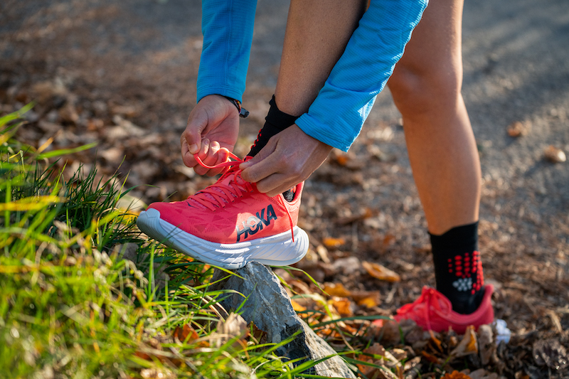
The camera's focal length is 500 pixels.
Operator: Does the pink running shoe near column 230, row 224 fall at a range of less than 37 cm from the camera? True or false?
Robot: False
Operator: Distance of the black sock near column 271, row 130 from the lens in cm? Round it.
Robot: ~80 cm
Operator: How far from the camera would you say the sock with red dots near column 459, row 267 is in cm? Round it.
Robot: ~93 cm
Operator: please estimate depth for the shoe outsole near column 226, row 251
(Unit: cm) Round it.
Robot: ~76 cm
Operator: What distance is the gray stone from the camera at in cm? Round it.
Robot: ~74 cm
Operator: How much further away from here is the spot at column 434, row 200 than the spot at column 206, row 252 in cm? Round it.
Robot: ~18 cm
